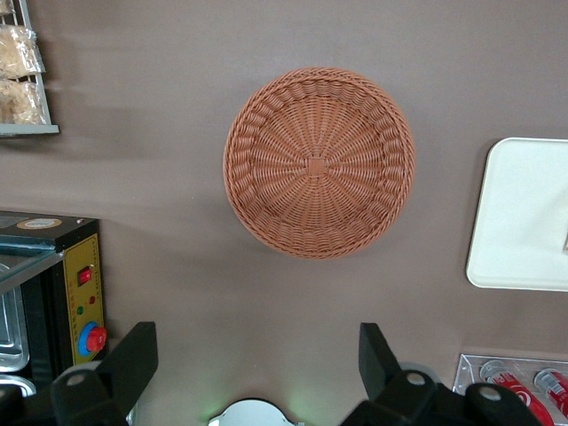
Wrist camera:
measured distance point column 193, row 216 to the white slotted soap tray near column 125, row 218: White slotted soap tray not visible
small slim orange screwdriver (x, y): Not in the image
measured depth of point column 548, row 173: 22.3 inches
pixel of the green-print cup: Can't see any green-print cup
